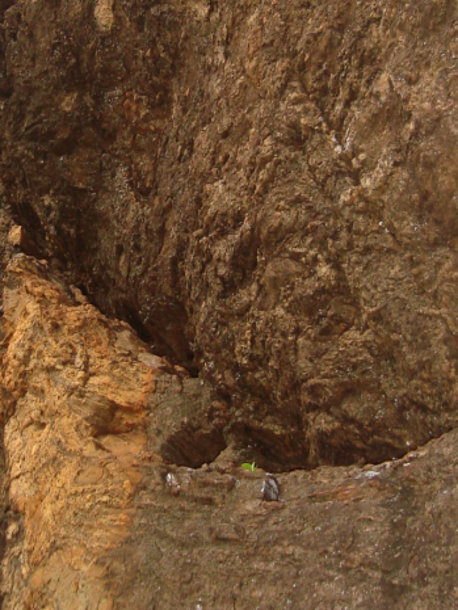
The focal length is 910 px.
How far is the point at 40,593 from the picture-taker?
322 centimetres

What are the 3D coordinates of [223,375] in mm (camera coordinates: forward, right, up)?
(3493, -26, -250)

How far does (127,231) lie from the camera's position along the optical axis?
13.5 feet

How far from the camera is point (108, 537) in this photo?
314 centimetres

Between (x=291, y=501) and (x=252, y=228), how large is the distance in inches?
37.7

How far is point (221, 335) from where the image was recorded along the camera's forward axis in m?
3.47

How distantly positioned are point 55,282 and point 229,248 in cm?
128

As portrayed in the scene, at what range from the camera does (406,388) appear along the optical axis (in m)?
2.88

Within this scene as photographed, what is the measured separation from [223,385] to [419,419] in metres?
0.87

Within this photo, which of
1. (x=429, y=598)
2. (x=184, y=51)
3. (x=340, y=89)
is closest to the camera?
(x=429, y=598)

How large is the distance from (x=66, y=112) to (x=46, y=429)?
1619mm

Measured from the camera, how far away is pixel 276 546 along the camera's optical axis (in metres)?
2.71

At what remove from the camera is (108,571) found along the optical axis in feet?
10.1

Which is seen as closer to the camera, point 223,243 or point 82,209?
point 223,243

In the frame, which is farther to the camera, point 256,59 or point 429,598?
point 256,59

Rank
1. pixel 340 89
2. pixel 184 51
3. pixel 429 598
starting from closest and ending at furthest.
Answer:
pixel 429 598 < pixel 340 89 < pixel 184 51

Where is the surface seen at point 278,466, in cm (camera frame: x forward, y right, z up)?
(339, 16, -55)

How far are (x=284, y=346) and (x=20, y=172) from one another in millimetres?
2094

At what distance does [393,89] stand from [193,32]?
3.91 feet

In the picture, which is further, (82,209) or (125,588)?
(82,209)

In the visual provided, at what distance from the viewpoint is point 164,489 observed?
316 centimetres

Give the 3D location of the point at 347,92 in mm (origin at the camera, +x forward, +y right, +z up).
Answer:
(2971, 389, 696)

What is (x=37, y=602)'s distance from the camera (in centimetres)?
322
